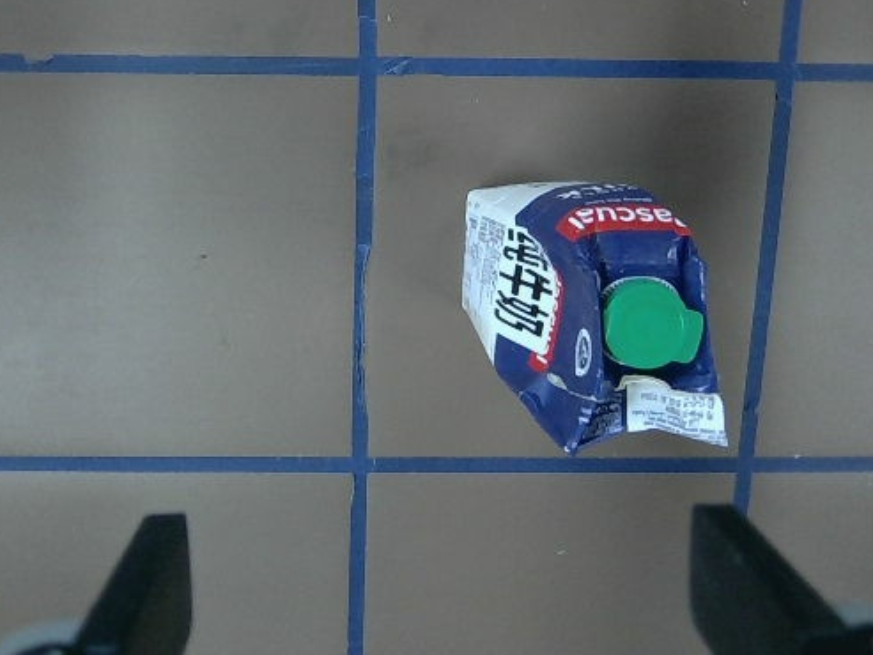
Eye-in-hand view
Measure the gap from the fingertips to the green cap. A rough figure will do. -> 158 millimeters.
